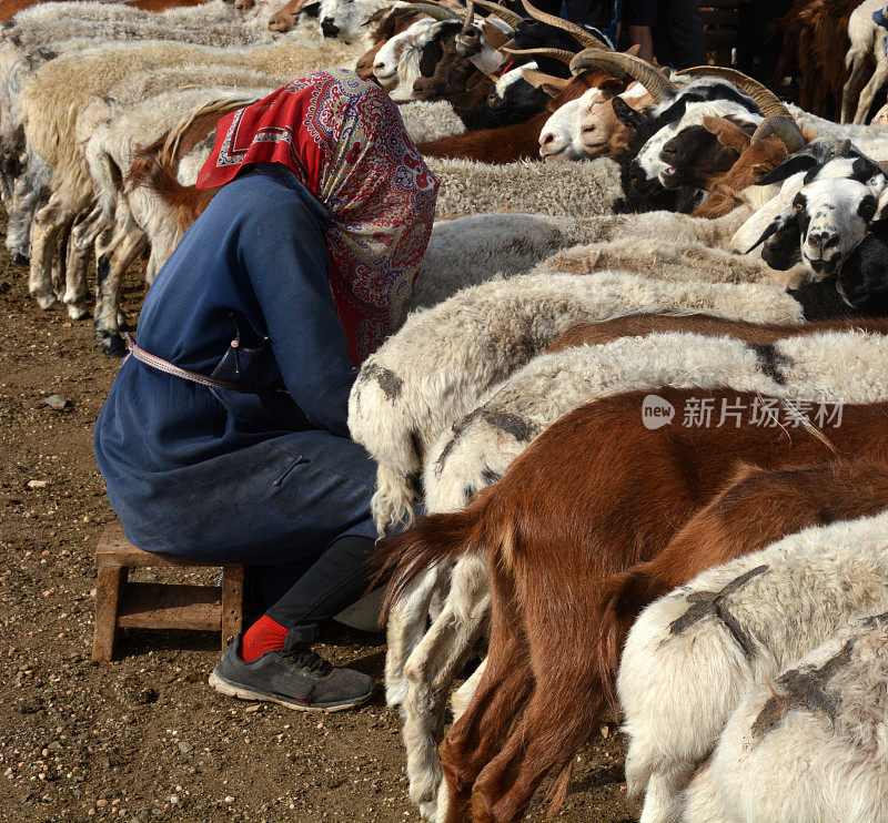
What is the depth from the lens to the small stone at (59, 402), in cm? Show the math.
Edge pixels: (44, 400), (72, 405)
Real size across the line of sight ≈ 14.5 cm
Apparent size = √((72 − 44)² + (405 − 400)²) = 28 px
Focal length ≈ 1900 px
Distance = focal length × real size ÷ apparent size = 1900 × 14.5 ÷ 28 = 983.9 cm
